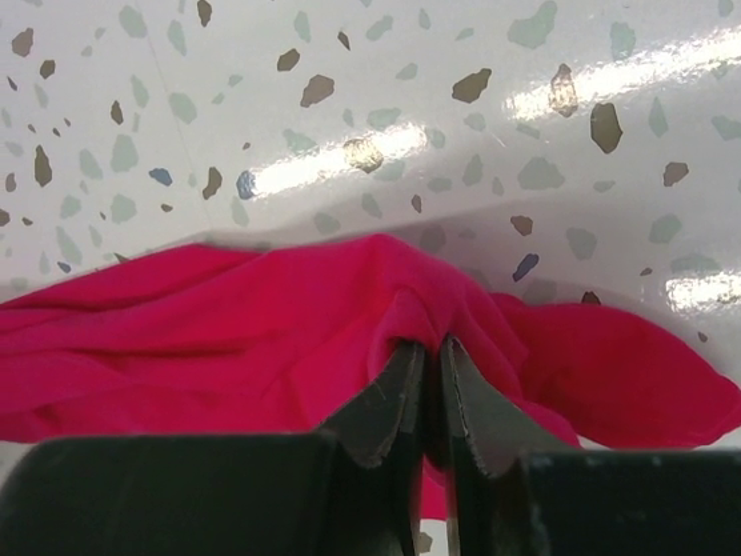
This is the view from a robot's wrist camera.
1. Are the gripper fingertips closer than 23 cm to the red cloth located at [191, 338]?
yep
